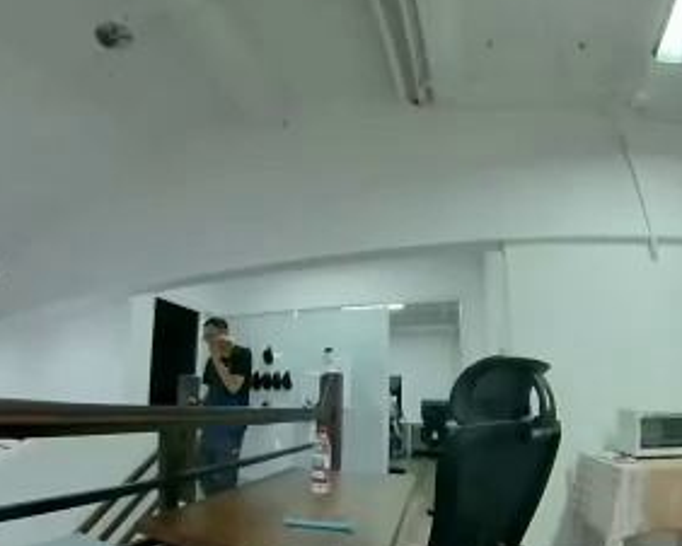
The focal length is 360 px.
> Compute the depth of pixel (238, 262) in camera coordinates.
2.9 metres
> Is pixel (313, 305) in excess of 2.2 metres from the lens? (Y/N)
Y
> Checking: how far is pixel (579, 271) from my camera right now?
2.2 metres
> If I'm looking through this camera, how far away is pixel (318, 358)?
4.3 metres
